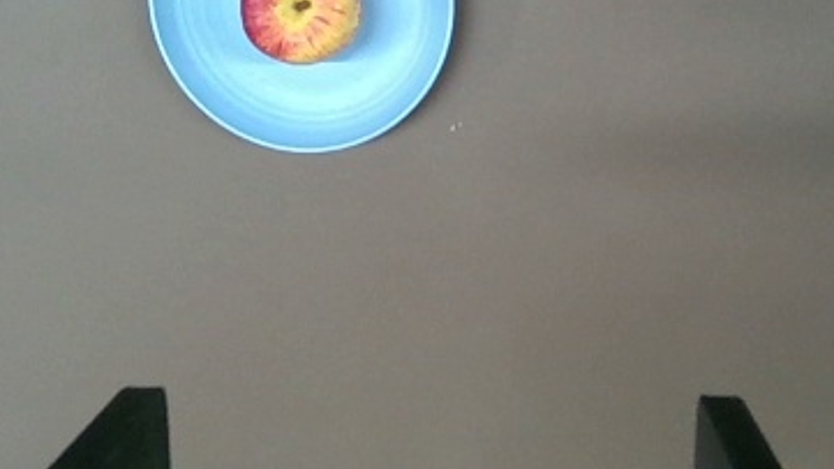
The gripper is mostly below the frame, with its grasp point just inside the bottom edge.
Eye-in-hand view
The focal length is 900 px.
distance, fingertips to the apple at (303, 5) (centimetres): 40
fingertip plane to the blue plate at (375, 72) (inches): 17
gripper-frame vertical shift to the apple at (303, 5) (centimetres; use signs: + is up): 9
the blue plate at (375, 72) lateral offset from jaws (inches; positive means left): 3
